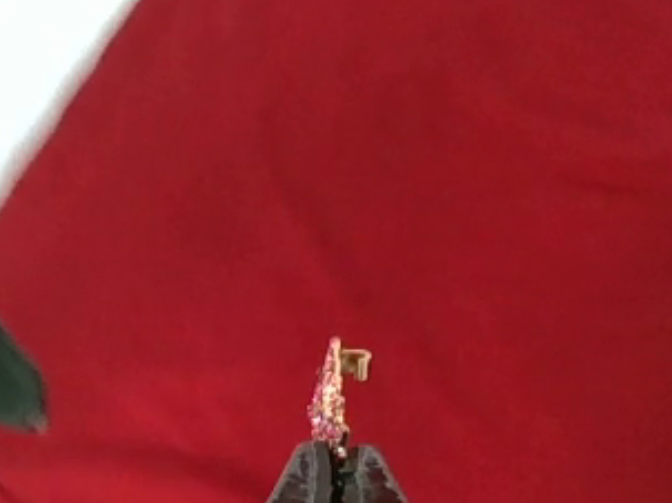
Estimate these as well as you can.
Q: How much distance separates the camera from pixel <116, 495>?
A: Around 38.8cm
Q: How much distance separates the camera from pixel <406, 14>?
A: Around 39.9cm
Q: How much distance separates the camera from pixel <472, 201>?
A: Around 34.8cm
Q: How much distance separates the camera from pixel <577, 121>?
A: Around 33.7cm
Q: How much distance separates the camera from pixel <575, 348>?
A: Around 30.4cm
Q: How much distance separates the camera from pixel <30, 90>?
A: Around 53.6cm
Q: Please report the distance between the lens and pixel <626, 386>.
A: Around 29.0cm
